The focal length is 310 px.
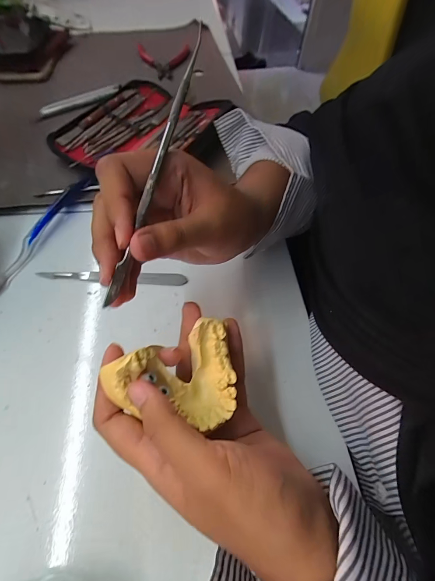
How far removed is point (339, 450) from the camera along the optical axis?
0.209 meters

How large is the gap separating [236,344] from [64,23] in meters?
0.758

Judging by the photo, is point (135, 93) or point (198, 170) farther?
point (135, 93)

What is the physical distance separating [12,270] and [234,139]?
26.5cm

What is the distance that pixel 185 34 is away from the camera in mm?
653

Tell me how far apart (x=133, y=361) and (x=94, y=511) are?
0.115 m

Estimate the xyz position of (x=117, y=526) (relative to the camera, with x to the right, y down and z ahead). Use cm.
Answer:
(-6.3, 14.8, 17.6)

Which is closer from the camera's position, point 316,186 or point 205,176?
point 205,176

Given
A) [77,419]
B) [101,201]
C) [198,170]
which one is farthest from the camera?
[77,419]

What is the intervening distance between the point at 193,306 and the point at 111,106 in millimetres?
362

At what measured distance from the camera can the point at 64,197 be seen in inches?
12.84

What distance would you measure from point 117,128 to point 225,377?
372 mm

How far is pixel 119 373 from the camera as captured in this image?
0.470 feet

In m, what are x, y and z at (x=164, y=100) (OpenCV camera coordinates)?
(-0.077, -0.266, 0.455)

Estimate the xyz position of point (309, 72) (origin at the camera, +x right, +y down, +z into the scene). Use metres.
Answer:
(0.627, -1.506, 2.338)

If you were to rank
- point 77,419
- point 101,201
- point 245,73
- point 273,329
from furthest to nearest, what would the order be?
1. point 245,73
2. point 273,329
3. point 77,419
4. point 101,201

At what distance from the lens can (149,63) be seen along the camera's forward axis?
1.772ft

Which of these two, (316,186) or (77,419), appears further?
(316,186)

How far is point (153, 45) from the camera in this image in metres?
0.640

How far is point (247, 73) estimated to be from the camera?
2.093 metres

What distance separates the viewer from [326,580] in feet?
0.372

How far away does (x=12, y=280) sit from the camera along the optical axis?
0.272m

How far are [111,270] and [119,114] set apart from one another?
0.354 m
